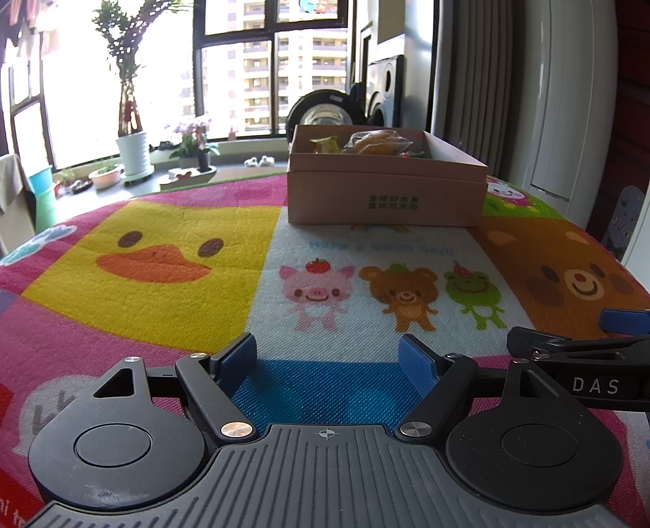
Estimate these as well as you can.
how far away is the spot at pixel (224, 396) from the camera in this shot
Roughly is fine.
roughly 7 cm
What depth does the camera see the spot at pixel (302, 419) at? Roughly is fine.
roughly 12 cm
Which of the spot at pixel (279, 372) and the spot at pixel (409, 120) is the camera farther from?
the spot at pixel (409, 120)
Is the gap between the camera and the spot at pixel (154, 326) smaller than 40 cm? True or false?
true
The spot at pixel (254, 401) — depth? Roughly is fine.
roughly 13 cm
How far is the spot at pixel (360, 45) from where the picture was taken? Roughly is fine.
roughly 194 cm
Please estimate how far the spot at pixel (409, 120) lies from the spot at pixel (154, 326). Roughly is fine.
roughly 120 cm
